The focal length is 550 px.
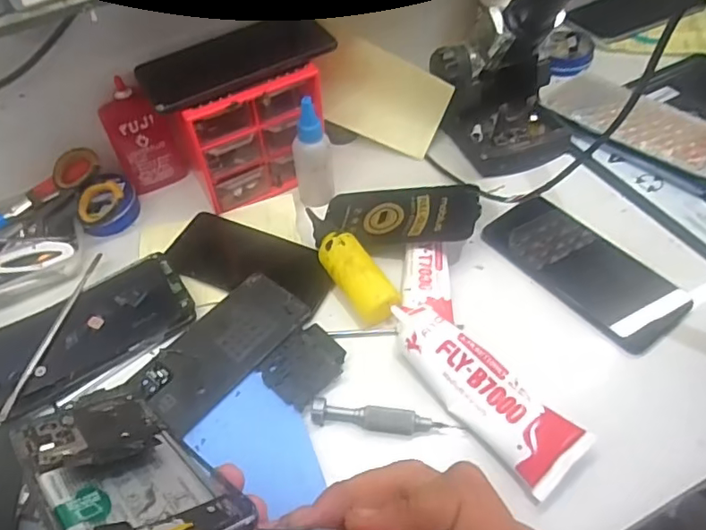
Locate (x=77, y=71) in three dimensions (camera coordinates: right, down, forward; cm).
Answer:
(-24.4, -17.1, 47.2)

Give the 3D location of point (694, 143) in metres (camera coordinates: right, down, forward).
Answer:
(0.322, -0.115, 0.546)

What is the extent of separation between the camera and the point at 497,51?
1.716ft

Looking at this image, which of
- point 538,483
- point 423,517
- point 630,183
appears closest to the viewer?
point 423,517

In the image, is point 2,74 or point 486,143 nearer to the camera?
point 2,74

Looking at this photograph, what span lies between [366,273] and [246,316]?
105 millimetres

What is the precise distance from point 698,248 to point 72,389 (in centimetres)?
53.4

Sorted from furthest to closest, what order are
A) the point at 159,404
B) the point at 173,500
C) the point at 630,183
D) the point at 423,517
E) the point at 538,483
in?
1. the point at 630,183
2. the point at 159,404
3. the point at 538,483
4. the point at 173,500
5. the point at 423,517

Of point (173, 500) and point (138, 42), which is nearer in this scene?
point (173, 500)

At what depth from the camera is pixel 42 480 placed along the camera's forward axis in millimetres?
257

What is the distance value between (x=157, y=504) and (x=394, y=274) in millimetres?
290

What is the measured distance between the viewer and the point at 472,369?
40.2 cm

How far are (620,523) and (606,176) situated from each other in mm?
325

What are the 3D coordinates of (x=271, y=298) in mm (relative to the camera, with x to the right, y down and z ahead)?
(-69, 28, 459)

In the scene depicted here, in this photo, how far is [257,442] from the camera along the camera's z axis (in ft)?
1.288

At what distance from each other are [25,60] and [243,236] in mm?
250

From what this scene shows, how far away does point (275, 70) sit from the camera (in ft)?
1.562

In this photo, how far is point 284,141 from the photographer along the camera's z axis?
0.548 meters

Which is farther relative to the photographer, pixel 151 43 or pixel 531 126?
pixel 531 126

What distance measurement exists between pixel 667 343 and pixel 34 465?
43.7 centimetres

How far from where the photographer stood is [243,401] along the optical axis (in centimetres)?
40.7

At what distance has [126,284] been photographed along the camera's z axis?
0.464 meters

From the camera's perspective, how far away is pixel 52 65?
1.505 feet
